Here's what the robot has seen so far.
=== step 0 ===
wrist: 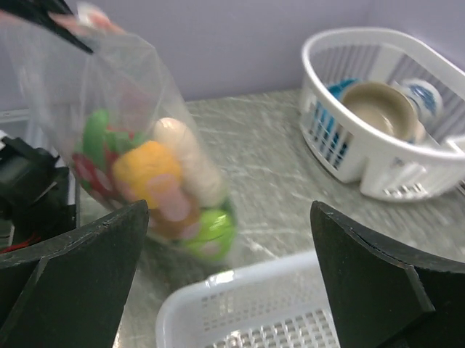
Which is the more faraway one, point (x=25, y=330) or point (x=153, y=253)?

point (x=153, y=253)

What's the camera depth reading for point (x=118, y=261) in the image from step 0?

11.5 cm

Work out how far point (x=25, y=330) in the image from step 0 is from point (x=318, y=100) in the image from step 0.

52.5 cm

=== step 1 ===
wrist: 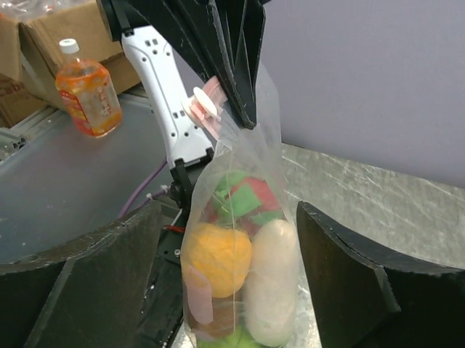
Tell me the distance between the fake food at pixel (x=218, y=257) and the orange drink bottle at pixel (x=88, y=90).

52.6 cm

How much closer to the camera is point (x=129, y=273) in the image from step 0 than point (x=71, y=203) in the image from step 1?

40.9 cm

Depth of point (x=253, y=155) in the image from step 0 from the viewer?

58.8 cm

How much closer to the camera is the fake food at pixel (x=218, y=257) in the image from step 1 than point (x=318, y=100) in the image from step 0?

30.7 cm

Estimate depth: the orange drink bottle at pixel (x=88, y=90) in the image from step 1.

58.6 cm

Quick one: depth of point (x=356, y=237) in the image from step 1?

9.6 cm

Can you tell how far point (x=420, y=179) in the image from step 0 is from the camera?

48.2 cm

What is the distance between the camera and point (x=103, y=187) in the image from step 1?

56.2 cm

